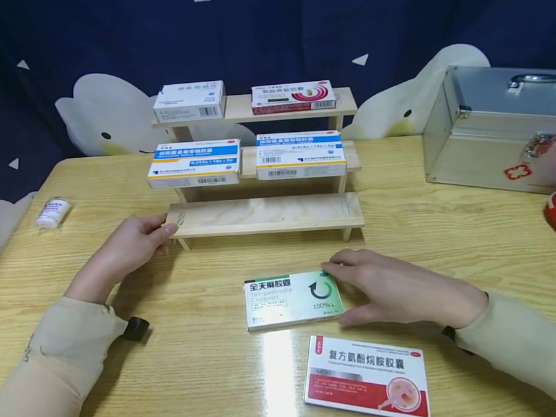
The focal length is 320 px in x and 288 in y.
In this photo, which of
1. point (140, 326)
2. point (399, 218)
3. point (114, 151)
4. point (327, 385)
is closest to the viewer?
point (327, 385)

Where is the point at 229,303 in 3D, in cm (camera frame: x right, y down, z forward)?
(-6.8, 14.6, 44.6)

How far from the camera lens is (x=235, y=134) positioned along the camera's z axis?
63.1cm

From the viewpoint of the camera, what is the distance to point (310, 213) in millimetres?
474

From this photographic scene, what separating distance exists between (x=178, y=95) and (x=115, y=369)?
407mm

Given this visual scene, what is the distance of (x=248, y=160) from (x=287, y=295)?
22.5 centimetres

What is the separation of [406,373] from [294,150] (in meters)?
0.33

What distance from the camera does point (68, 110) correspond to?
60.8cm

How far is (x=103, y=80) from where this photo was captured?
534mm

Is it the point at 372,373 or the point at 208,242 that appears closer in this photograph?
the point at 372,373

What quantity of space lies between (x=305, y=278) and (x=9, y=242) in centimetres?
50.6

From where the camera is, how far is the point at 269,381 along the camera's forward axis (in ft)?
1.25

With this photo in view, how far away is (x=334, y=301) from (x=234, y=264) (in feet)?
0.52

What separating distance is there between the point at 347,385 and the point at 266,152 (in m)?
0.33

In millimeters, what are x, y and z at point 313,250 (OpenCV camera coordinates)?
(54, 72, 486)

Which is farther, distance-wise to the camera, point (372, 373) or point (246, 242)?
point (246, 242)

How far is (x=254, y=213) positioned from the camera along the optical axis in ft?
1.58

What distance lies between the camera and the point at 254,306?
418mm

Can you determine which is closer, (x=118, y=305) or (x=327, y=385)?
(x=327, y=385)

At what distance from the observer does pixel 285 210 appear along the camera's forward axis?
0.48 metres

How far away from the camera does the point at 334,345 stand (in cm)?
37.6

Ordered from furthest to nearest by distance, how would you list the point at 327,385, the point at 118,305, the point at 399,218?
1. the point at 399,218
2. the point at 118,305
3. the point at 327,385

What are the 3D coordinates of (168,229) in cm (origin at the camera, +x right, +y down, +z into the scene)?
(-15.9, 3.4, 46.1)
